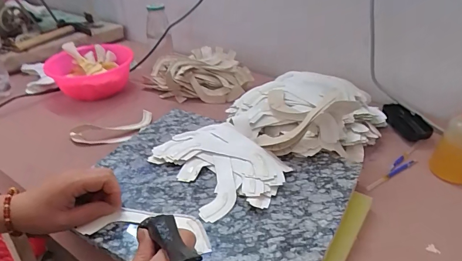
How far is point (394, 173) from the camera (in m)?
0.534
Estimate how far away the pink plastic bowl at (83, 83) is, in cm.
79.6
